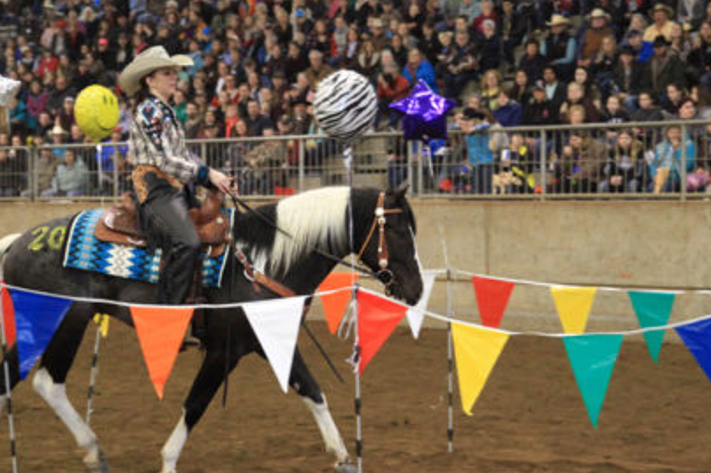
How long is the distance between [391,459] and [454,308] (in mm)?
7576

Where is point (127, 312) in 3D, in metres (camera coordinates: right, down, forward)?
(-1.44, 0.48, 7.76)

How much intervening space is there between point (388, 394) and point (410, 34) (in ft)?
30.5

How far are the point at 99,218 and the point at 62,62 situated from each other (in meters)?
16.9

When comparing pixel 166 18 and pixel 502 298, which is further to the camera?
pixel 166 18

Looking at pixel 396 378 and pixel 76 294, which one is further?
pixel 396 378

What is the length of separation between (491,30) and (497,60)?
0.47 m

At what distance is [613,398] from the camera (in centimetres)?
1078

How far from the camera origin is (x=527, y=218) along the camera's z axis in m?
14.8

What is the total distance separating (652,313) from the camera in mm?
7828

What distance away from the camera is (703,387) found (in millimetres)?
11346

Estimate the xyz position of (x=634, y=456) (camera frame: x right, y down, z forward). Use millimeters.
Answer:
(1917, 1511, 8416)

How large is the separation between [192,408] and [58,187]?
11.7 metres

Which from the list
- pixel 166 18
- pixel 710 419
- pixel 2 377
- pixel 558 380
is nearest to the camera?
pixel 2 377

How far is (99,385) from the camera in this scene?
11610mm

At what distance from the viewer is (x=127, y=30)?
2406cm

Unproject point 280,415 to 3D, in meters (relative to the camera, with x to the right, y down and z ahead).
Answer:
(-0.62, 1.48, 10.07)

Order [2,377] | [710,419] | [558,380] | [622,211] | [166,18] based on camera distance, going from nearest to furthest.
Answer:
[2,377] → [710,419] → [558,380] → [622,211] → [166,18]

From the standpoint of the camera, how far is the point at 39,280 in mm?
8054

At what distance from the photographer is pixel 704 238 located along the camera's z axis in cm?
1366

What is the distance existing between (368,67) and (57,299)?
1173cm

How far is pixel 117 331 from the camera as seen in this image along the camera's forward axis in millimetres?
15816
